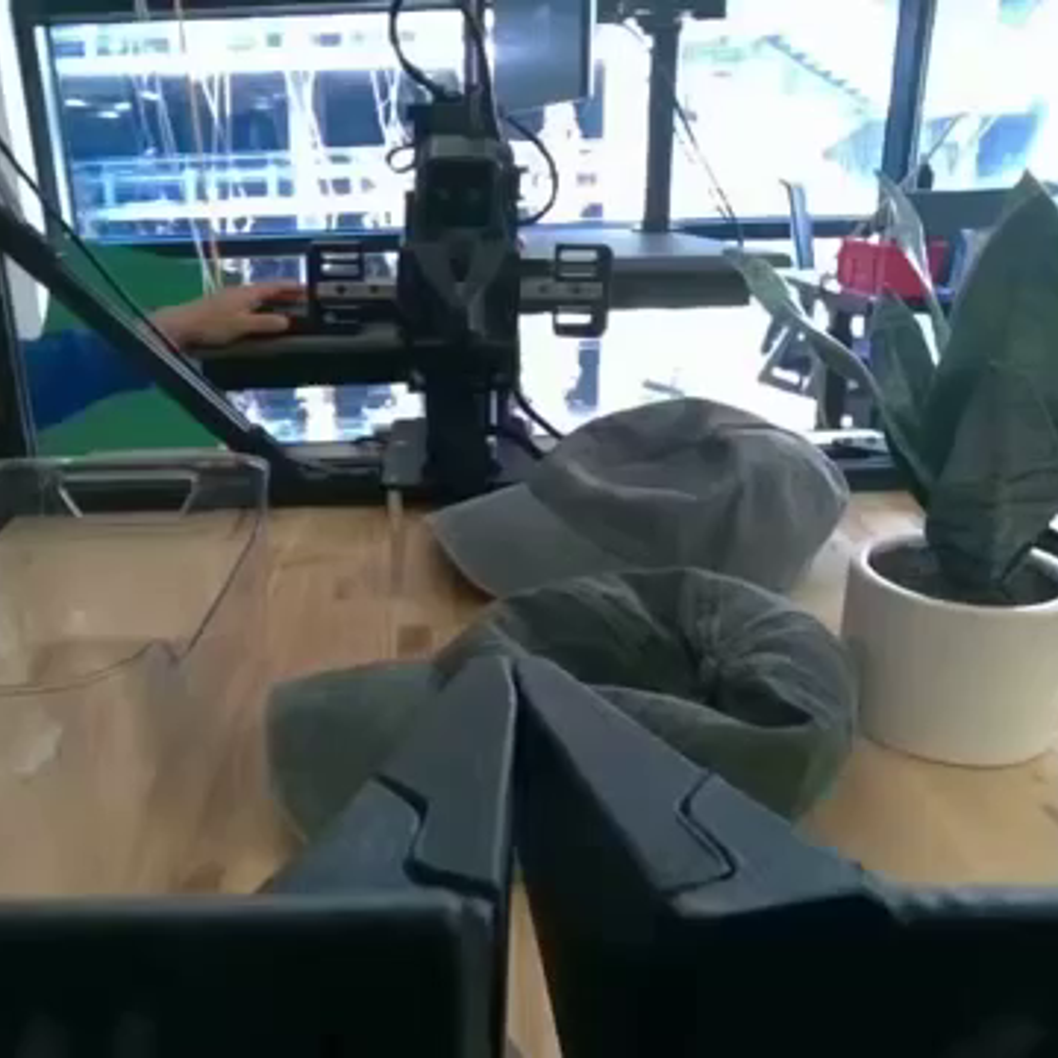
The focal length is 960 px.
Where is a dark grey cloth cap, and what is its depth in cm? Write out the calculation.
Pixel: (692, 486)
Edges: (471, 500), (847, 492)
Span in pixels = sqrt((847 - 471)**2 + (500 - 492)**2) = 376 px
Real span ~ 23.8 cm
Distance from the camera = focal length * real span / span in pixels = 960 * 23.8 / 376 = 60.8 cm
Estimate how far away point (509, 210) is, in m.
0.586
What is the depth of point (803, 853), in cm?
6.3
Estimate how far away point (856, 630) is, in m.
0.435
